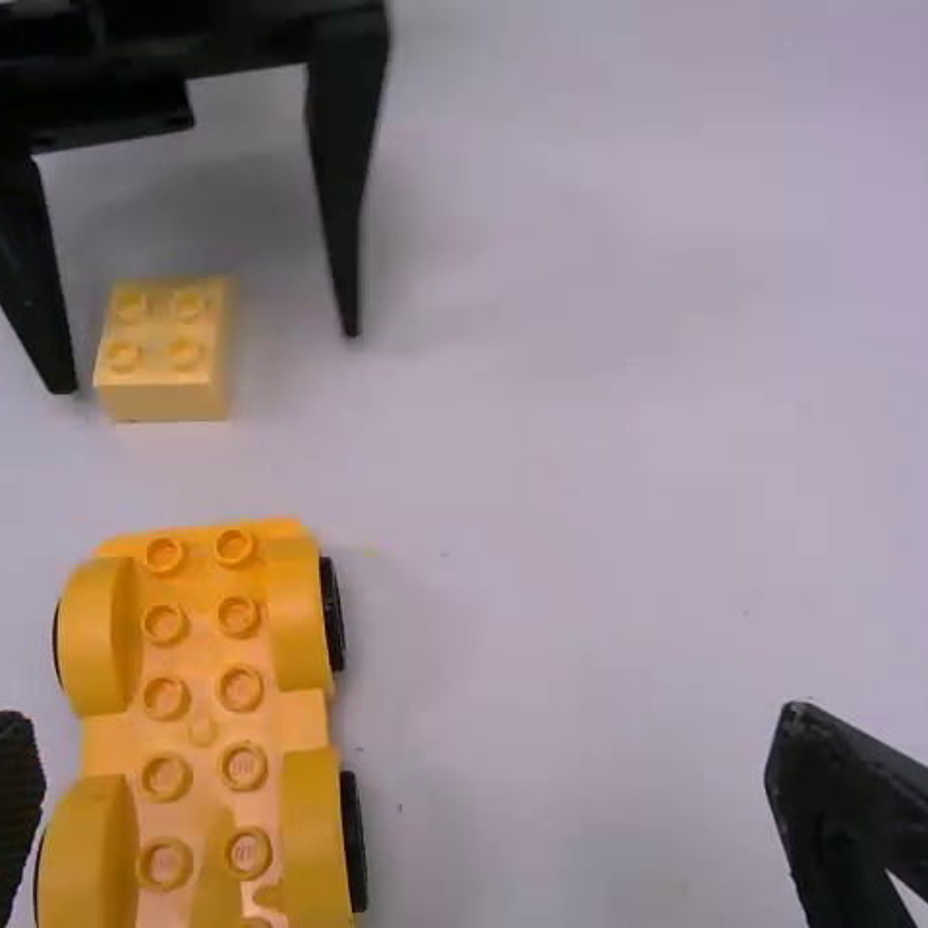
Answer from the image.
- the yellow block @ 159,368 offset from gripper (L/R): 6.5 centimeters to the left
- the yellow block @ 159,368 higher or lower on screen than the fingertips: higher
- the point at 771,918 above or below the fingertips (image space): below
